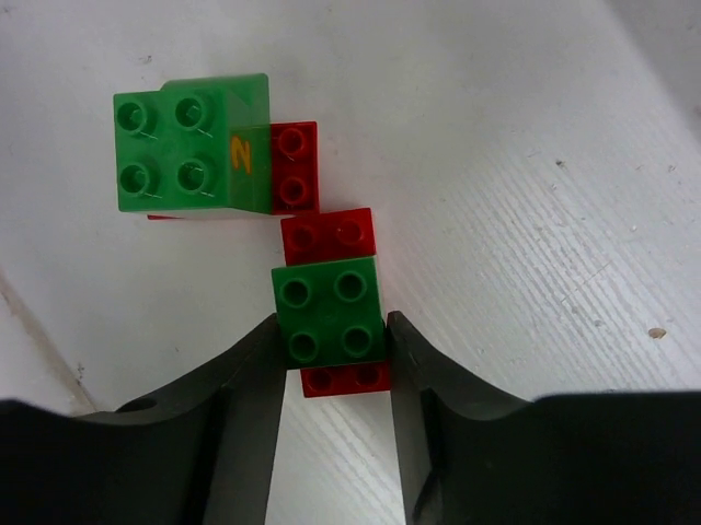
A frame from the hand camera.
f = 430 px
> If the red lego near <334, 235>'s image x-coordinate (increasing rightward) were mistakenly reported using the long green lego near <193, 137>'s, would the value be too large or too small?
too small
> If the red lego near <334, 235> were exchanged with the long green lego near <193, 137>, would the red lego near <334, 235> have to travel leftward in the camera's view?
yes
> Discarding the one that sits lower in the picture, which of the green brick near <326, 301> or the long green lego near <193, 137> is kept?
the long green lego
